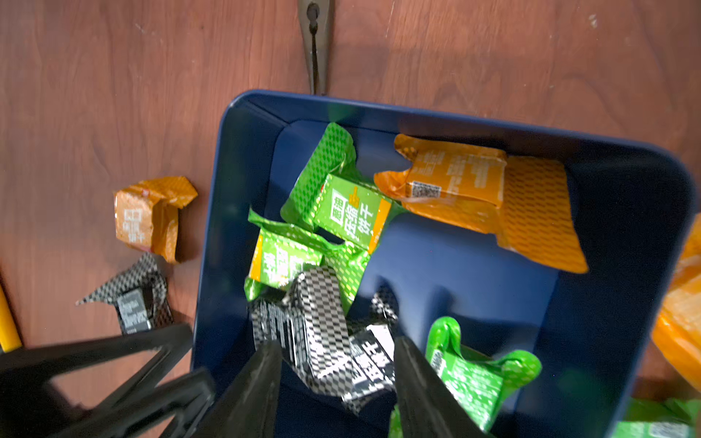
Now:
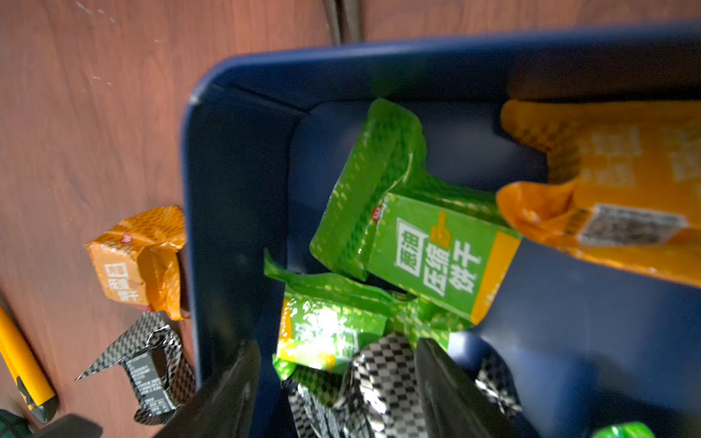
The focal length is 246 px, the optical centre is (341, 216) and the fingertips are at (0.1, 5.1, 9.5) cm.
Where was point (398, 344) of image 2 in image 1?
[328, 272]
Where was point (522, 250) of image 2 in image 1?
[404, 220]
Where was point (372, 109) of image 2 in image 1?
[328, 128]
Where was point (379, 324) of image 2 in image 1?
[317, 258]
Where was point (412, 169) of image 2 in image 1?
[345, 164]
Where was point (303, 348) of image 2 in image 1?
[267, 271]
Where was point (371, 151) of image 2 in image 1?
[324, 151]
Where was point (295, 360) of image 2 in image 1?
[261, 280]
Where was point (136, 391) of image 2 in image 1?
[121, 324]
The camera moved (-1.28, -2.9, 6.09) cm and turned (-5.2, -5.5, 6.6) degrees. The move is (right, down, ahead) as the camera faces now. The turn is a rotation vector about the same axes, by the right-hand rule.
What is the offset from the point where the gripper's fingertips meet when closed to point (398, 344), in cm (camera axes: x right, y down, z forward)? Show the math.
Same point in image 1: (328, 272)
Lens distortion: small
Without the rotation = (328, 272) rotated by (5.2, 5.5, -6.6) degrees = (357, 249)
Shift in y = 249 - 344 = -95 px
Pixels from centre = 249 - 216 = 33 px
Depth = (focal length * move down - pixels from centre * move ahead) / shift = (246 * (-2.9) - 33 * 6.09) / (-95) = (-713.4 - 200.97) / (-95) = -914.37 / (-95) = 9.6 cm
Right of the camera ~ 2.2 cm
Down from the camera ~ 4.7 cm
Offset = (right, down, depth) - fingertips = (2.2, 4.7, 9.6) - (0.1, 5.1, 9.5) = (2.1, -0.4, 0.1) cm
Would the fingertips close on that exact spot? maybe
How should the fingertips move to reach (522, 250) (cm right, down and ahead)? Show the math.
Same point in image 1: (404, 220)
Lens distortion: small
Without the rotation = (404, 220) rotated by (5.2, 5.5, -6.6) degrees = (429, 189)
Shift in x = 429 - 522 = -93 px
Pixels from centre = 429 - 341 = 88 px
Depth = (focal length * move right - pixels from centre * move ahead) / shift = (246 * (-1.28) - 88 * 6.09) / (-93) = (-314.88 - 535.92) / (-93) = -850.8 / (-93) = 9.1 cm
Right of the camera = (x - centre x) * depth / focal length = (522 - 341) * 9.1 / 246 = 6.7 cm
Down from the camera = (y - centre y) * depth / focal length = (250 - 216) * 9.1 / 246 = 1.3 cm
Offset = (right, down, depth) - fingertips = (6.7, 1.3, 9.1) - (0.1, 5.1, 9.5) = (6.6, -3.8, -0.4) cm
Would the fingertips close on that exact spot? no
